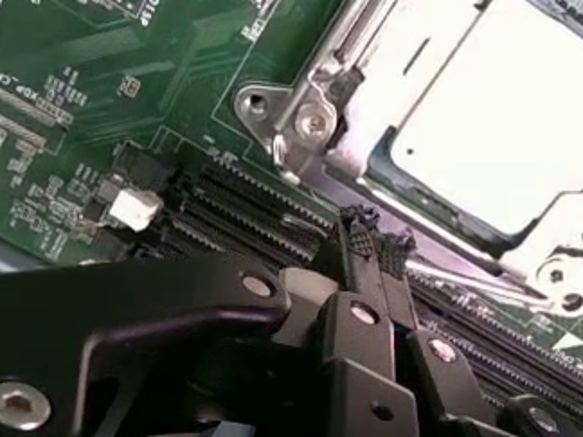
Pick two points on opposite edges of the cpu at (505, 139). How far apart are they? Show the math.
True span ≈ 4.2 cm
Endpoints: (458, 206), (578, 38)
Span in pixels = √((578 - 458)² + (206 - 38)²) = 206 px
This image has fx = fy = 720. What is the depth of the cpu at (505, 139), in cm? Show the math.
Distance from the camera = focal length × true span / span in pixels = 720 × 4.2 / 206 = 14.7 cm
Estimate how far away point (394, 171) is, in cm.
16.3
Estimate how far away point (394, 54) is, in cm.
14.6
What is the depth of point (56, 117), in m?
0.161
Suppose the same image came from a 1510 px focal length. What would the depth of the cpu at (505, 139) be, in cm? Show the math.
Distance from the camera = focal length × true span / span in pixels = 1510 × 4.2 / 206 = 30.8 cm
